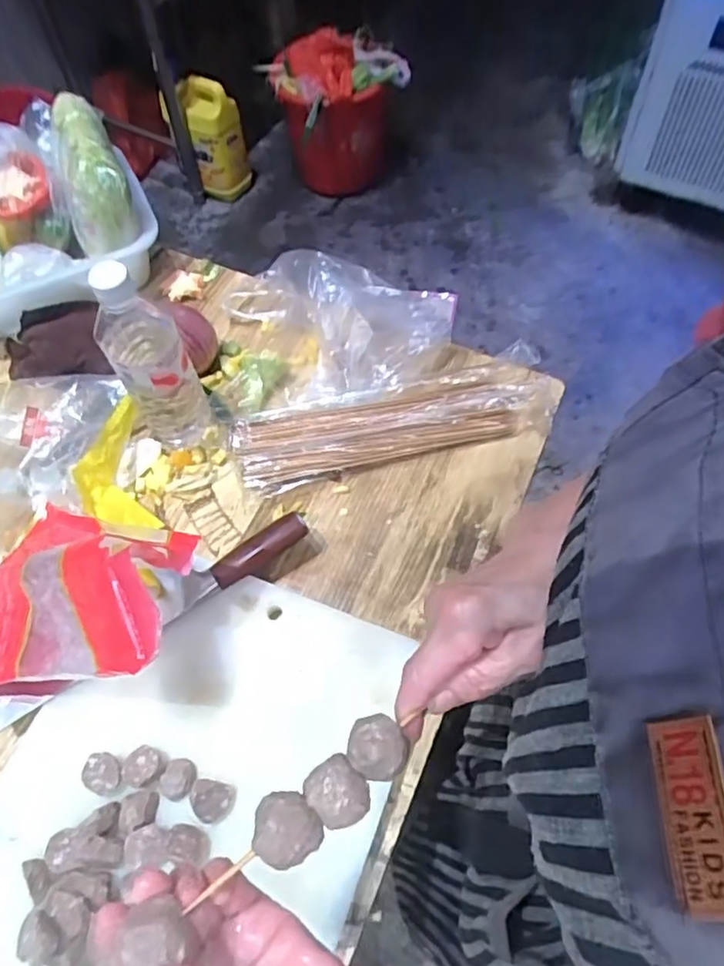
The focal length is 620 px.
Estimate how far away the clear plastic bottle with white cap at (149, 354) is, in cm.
56.1
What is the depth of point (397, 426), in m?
0.636
